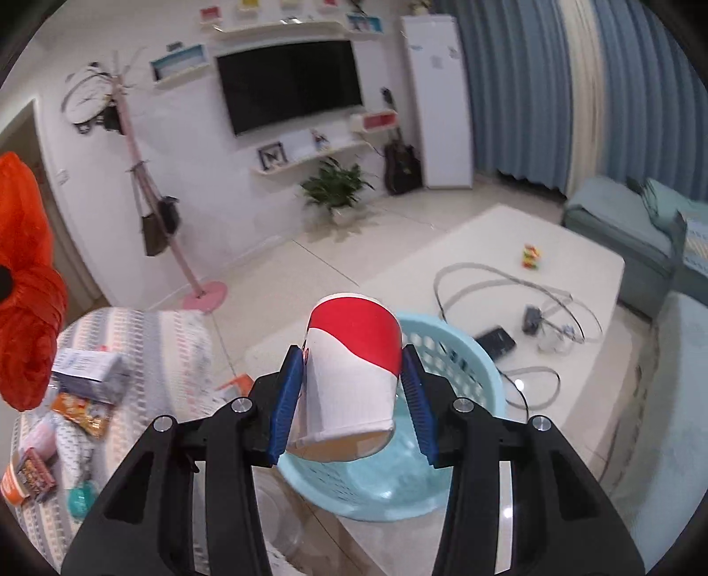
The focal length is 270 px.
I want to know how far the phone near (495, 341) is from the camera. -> It's roughly 56.3 centimetres from the lens.
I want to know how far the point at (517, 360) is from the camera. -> It's roughly 52.3 centimetres from the lens.
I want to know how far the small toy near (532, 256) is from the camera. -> It's roughly 71.6 centimetres from the lens.
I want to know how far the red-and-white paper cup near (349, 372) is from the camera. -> It's roughly 10.4 centimetres from the lens.
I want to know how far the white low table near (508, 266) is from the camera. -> It's roughly 76.5 centimetres from the lens.
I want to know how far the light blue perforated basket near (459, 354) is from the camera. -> It's roughly 30.6 centimetres from the lens.
